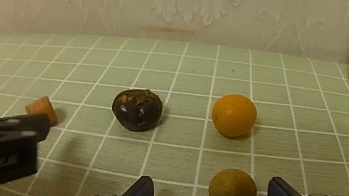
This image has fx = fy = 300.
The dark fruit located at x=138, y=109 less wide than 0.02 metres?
no
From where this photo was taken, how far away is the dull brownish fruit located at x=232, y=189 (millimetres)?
164 millimetres
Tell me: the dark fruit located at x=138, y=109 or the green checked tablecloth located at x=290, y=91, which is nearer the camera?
the dark fruit
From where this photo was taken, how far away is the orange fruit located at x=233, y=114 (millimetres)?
215 millimetres
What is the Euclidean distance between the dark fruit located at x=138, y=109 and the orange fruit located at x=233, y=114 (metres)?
0.072 metres
